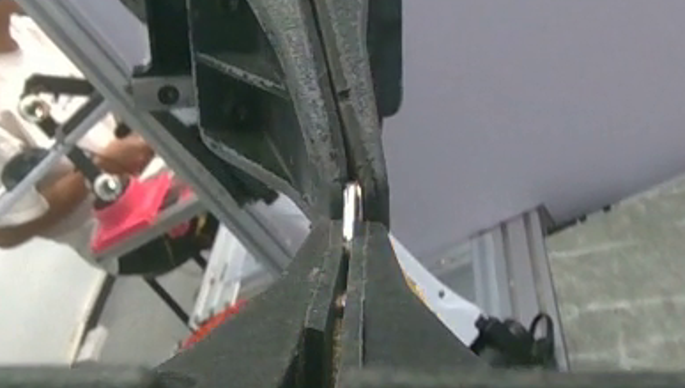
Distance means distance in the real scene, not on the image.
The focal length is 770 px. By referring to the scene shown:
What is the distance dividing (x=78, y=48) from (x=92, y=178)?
79.6 cm

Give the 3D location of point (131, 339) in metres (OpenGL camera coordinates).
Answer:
(-0.793, -0.544, -2.991)

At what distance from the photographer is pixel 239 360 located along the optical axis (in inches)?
3.23

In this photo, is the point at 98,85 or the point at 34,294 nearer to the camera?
the point at 98,85

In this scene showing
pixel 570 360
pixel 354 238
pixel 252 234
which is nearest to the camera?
pixel 354 238

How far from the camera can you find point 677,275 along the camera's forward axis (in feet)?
2.385

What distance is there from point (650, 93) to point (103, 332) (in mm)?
2796

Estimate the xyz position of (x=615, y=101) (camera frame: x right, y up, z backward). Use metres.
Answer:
(0.293, 0.099, -0.806)

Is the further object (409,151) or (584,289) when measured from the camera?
(409,151)

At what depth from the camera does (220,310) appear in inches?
46.74

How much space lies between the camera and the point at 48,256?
3219 millimetres

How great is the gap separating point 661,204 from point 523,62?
212 millimetres

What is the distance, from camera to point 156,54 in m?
0.223

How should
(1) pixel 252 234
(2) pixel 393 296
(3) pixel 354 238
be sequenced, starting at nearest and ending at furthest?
(2) pixel 393 296 → (3) pixel 354 238 → (1) pixel 252 234

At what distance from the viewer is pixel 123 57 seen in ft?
2.622

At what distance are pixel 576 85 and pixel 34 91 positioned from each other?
45.23 inches

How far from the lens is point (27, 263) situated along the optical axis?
3.118 metres

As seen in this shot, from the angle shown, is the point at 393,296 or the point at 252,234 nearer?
the point at 393,296

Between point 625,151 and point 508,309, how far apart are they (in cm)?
21.9

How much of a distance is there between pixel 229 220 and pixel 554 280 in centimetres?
38.4

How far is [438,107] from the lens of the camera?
833 millimetres

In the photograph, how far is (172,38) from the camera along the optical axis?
22.0cm

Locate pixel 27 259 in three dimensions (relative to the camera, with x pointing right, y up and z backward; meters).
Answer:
(-1.244, -0.254, -3.123)
